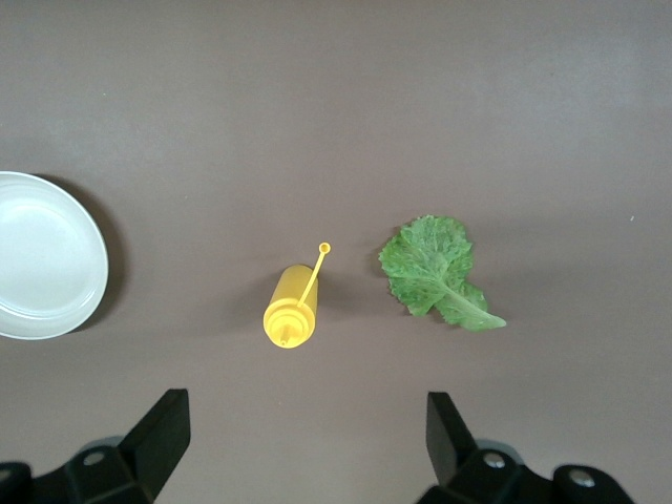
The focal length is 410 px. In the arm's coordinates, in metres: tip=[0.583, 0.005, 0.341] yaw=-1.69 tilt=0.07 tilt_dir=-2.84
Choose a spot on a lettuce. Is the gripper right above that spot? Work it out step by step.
Lettuce: at (433, 271)
Where the gripper would land: (319, 254)
Error right in the picture ≈ 0.136 m
Error up in the picture ≈ -0.021 m
Picture right, in the arm's axes = (cos(yaw), sin(yaw)) = (cos(-1.69), sin(-1.69)) = (-0.119, -0.993)
Picture up, in the arm's axes = (-sin(yaw), cos(yaw)) = (0.993, -0.119)
Move = error right × picture right + error up × picture up = 0.136 × (-0.119, -0.993) + (-0.021) × (0.993, -0.119) = (-0.037, -0.133) m
Goal = tip + move = (0.583, 0.005) + (-0.037, -0.133) = (0.546, -0.128) m
Length of the move = √((-0.037)² + (-0.133)²) = 0.138 m
Lined up (within 0.02 m)? 0.138 ≥ 0.02, so no
